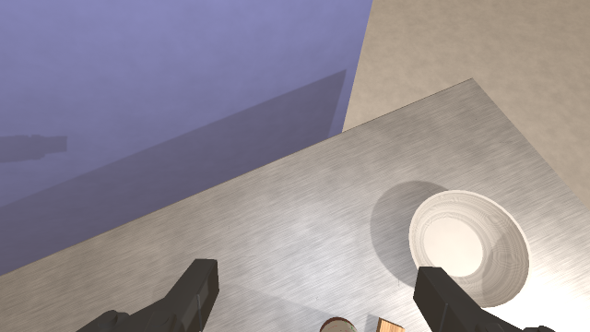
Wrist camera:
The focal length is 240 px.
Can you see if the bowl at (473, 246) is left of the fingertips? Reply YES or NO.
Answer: NO
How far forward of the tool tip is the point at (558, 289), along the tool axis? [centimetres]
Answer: Around 13.4 centimetres forward.
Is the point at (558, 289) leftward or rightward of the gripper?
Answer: It's right for the point at (558, 289).
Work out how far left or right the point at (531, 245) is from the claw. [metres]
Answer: My estimate is 0.260 metres to the right.
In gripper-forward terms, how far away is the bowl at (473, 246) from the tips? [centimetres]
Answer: The bowl at (473, 246) is 15.9 centimetres ahead.
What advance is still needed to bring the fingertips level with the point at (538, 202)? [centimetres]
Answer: 18.8 centimetres ahead.
